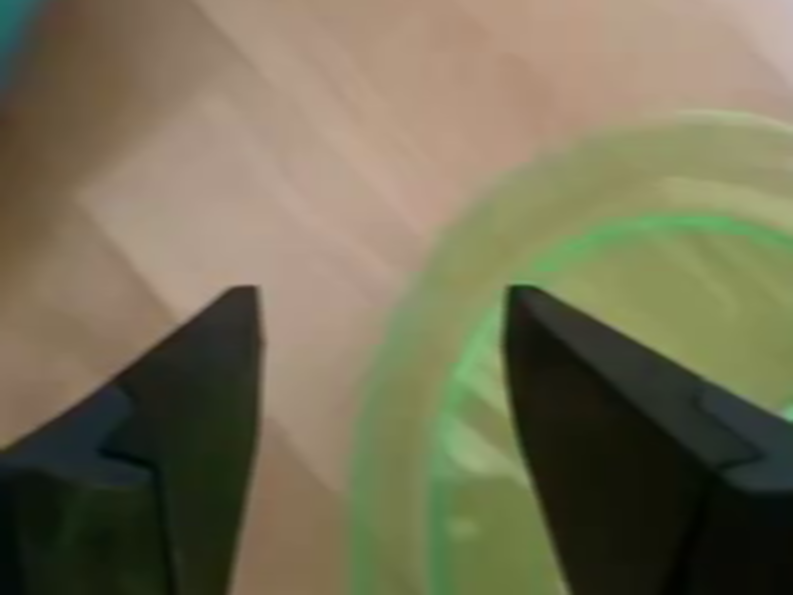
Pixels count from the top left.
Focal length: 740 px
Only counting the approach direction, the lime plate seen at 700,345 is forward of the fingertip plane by 3.2 cm.
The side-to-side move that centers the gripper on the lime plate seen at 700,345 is 6.7 cm to the right.
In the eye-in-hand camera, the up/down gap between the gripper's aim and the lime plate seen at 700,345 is 2.2 cm down.
